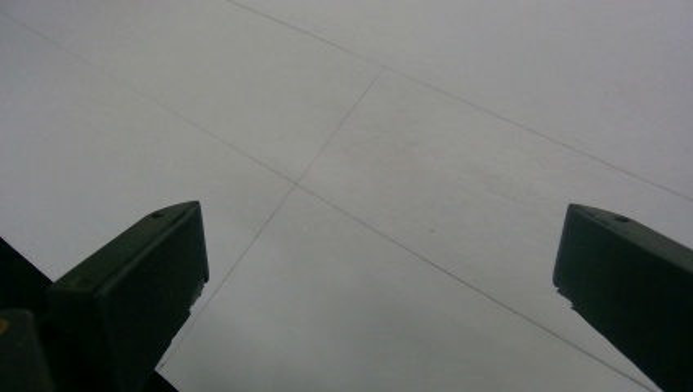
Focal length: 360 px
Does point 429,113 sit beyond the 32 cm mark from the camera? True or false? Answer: false
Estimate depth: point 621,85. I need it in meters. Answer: approx. 0.200 m
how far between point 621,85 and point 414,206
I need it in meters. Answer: approx. 0.141 m
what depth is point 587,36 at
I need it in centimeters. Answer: approx. 21.6 cm
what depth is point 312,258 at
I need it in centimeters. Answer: approx. 17.6 cm
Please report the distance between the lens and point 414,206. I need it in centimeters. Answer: approx. 18.2 cm
